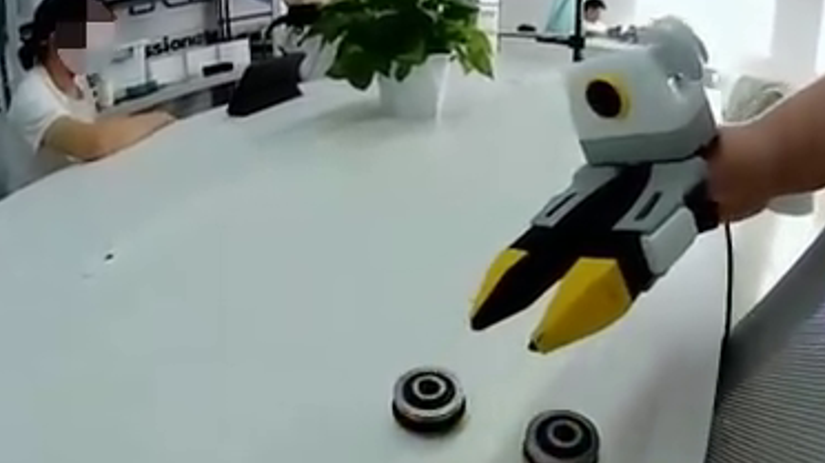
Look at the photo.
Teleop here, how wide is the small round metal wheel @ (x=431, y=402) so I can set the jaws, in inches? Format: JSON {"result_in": 1.6}
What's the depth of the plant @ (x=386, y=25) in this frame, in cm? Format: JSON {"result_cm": 75.3}
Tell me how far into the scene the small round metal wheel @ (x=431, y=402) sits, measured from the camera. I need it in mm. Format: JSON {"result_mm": 263}
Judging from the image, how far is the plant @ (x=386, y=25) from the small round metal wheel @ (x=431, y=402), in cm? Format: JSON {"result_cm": 72.9}
